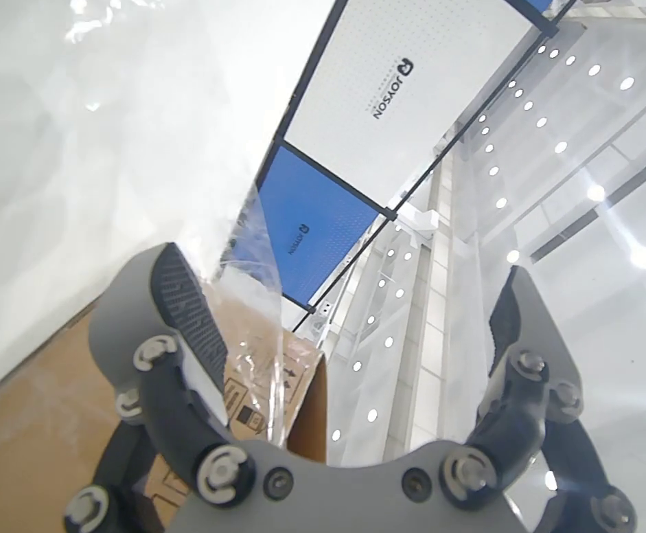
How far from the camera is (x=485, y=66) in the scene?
5.899 feet

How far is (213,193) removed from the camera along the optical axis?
313mm

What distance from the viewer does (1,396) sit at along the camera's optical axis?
168mm

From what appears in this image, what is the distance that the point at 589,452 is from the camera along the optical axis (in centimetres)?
6.8

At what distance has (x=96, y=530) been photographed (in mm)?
66

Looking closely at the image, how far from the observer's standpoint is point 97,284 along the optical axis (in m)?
0.222

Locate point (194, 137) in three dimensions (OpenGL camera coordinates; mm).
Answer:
(-84, 85, -217)

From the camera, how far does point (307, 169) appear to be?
2589 millimetres

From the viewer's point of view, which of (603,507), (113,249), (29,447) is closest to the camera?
(603,507)

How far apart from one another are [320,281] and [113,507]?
3.225m

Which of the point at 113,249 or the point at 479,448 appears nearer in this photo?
the point at 479,448

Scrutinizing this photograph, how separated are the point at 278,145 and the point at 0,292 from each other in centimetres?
257.6

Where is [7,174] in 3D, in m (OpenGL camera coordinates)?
(-0.112, 0.032, -0.117)

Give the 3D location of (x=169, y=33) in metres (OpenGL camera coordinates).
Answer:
(-0.068, 0.101, -0.140)

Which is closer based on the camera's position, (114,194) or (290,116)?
(114,194)

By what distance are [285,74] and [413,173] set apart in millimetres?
2238

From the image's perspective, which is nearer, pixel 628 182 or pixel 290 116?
pixel 290 116

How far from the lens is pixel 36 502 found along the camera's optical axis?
14.9 centimetres

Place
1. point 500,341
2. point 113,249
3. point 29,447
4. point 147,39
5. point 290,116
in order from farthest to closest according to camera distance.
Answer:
point 290,116, point 113,249, point 29,447, point 147,39, point 500,341

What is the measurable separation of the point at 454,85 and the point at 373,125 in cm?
57.3

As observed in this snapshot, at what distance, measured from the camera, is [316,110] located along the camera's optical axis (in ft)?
7.473

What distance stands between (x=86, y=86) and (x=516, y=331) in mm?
171

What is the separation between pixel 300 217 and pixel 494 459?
113.14 inches
